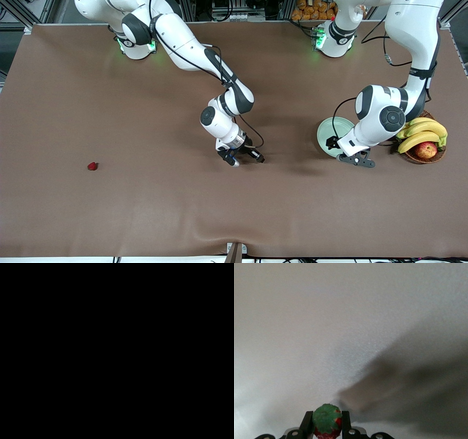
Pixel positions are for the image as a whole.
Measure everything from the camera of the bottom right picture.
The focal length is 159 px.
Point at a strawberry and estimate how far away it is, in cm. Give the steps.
Position in the image: (326, 421)
Endpoints: (312, 423), (341, 423)
Size in pixels = 341 - 312 = 29 px
Physical size: about 2.5 cm
Distance = focal length * physical size / size in pixels = 159 * 2.5 / 29 = 13.7 cm
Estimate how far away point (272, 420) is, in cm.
27.6
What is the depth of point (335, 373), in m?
0.158
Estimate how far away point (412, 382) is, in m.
0.117
